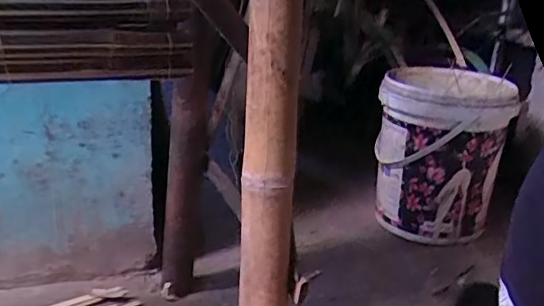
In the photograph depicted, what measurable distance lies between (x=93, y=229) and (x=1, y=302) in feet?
0.68

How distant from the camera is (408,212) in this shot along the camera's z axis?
4.320ft

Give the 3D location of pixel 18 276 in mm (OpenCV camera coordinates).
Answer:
(-475, 233, 1024)

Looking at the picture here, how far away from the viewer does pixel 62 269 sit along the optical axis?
105.0 cm

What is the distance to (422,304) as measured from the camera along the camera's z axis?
1.10m

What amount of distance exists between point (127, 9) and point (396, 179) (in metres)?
0.88

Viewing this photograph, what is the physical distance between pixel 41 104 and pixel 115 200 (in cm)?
24.9

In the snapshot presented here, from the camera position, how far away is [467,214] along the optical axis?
1.28m

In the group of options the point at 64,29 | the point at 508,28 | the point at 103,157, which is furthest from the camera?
the point at 508,28

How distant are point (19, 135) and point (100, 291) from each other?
33.0 cm

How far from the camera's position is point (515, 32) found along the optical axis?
1546mm

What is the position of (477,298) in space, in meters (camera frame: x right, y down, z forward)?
(0.387, 0.275, 1.029)

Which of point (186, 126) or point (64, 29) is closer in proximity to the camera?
point (64, 29)

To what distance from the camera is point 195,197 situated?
101.9 cm

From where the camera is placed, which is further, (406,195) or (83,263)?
(406,195)

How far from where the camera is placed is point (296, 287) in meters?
0.64

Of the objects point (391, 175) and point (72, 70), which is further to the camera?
point (391, 175)

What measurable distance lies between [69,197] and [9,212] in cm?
10.3

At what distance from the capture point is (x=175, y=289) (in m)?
1.07

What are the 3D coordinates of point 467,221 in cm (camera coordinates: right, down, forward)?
(46.4, 16.3, 129.5)

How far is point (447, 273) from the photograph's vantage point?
3.937ft

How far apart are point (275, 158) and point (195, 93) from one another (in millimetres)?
369

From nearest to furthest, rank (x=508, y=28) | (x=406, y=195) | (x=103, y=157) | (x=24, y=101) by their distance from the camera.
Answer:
1. (x=24, y=101)
2. (x=103, y=157)
3. (x=406, y=195)
4. (x=508, y=28)
